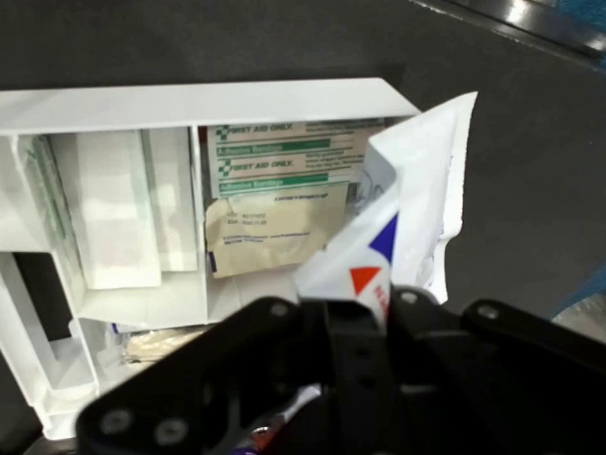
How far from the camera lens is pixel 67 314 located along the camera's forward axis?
0.914ft

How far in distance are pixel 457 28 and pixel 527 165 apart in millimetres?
111

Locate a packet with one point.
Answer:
(424,168)

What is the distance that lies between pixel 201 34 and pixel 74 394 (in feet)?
0.728

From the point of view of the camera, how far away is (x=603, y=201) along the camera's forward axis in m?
0.341

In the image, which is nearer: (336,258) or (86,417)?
(86,417)

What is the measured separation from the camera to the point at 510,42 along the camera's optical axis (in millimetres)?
240

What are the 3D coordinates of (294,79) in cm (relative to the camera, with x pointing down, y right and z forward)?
(-7.0, -0.4, 22.3)

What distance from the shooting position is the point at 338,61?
0.223 metres

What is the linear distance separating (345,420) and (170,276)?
0.604 feet

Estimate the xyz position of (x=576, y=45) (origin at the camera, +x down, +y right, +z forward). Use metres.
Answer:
(-0.101, 0.151, 0.274)

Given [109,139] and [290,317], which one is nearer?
[290,317]

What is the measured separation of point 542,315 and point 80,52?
412 mm

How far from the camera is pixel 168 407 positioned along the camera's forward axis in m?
0.085

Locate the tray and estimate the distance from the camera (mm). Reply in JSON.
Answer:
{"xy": [163, 108], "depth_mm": 185}

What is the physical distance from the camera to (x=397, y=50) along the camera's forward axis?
227 millimetres

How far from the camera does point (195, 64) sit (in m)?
0.206

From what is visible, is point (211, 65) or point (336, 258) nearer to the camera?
point (336, 258)

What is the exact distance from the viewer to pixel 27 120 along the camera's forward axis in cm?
16.5
